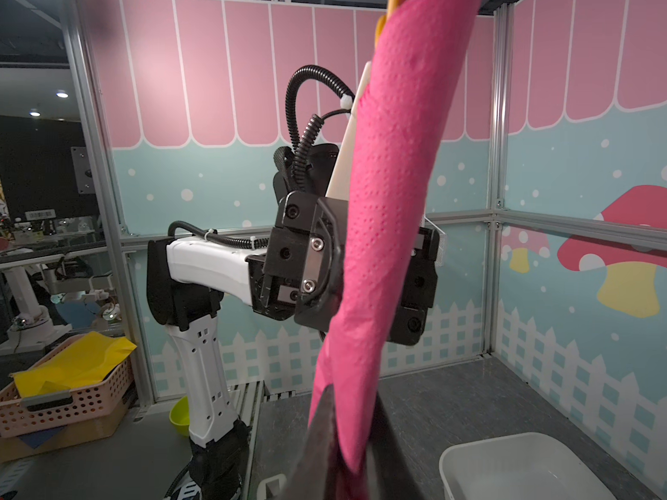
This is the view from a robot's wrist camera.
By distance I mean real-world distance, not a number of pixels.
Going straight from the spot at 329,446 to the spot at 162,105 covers 82.1 centimetres.
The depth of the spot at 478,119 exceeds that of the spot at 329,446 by 72.9 centimetres.
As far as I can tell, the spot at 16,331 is 108.6 centimetres from the camera.
